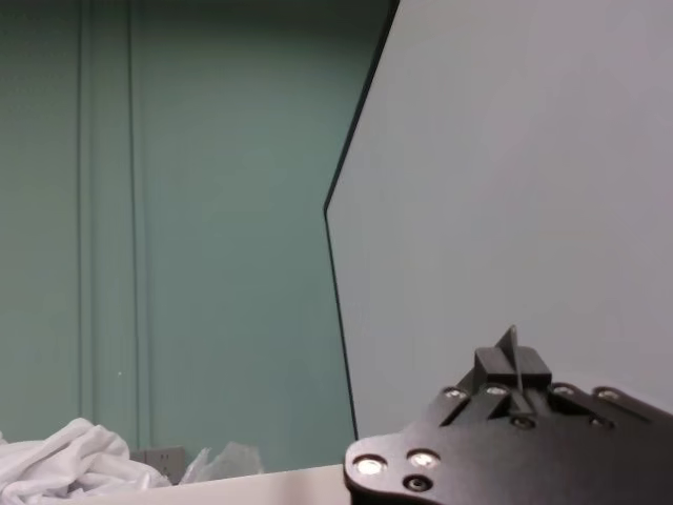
How far does the spot at pixel (656, 233) lie from the point of view of this shot? Around 0.26 meters
What is the distance between the camera and the spot at pixel (368, 385)? Around 0.75 meters
Camera-to-spot at pixel (650, 247) range? Around 0.27 meters
Tell me the distance from the viewpoint to the spot at pixel (210, 405). Around 1.48 meters
Measure the straight-line distance from the spot at pixel (650, 247) to the spot at pixel (210, 405). Around 1.33 meters
How much is the distance from the spot at pixel (656, 233) to the spot at pixel (368, 385)? Around 0.52 meters
Is the spot at pixel (300, 421) or the spot at pixel (287, 83) the nearer one? The spot at pixel (300, 421)
Report the depth value at the spot at pixel (117, 100). Around 1.67 meters
